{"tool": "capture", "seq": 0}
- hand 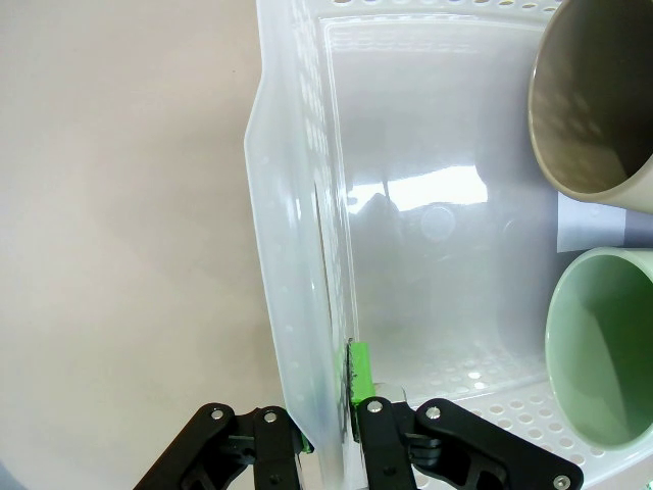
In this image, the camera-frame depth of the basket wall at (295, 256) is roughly 8 centimetres.
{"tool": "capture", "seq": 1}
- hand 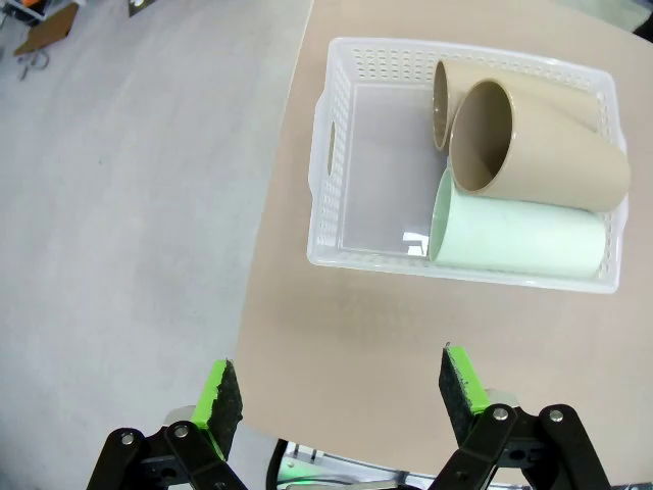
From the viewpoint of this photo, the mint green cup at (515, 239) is 27 centimetres away.
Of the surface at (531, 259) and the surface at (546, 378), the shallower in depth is the surface at (531, 259).
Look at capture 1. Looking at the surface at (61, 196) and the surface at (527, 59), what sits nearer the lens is the surface at (527, 59).
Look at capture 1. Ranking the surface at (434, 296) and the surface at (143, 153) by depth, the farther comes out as the surface at (143, 153).
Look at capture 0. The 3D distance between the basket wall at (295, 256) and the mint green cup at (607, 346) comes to 18 centimetres.
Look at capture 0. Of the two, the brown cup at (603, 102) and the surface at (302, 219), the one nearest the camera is the surface at (302, 219).
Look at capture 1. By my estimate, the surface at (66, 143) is 150 centimetres from the camera.
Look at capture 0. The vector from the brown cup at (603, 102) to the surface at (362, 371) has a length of 17 centimetres.
